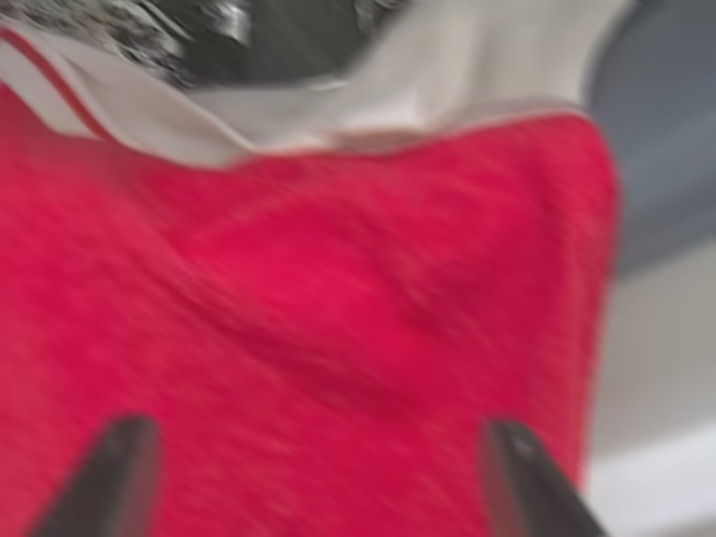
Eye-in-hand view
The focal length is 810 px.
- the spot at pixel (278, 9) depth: 42.8 cm
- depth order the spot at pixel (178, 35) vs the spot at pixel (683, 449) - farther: The spot at pixel (178, 35)
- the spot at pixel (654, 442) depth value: 20.1 cm
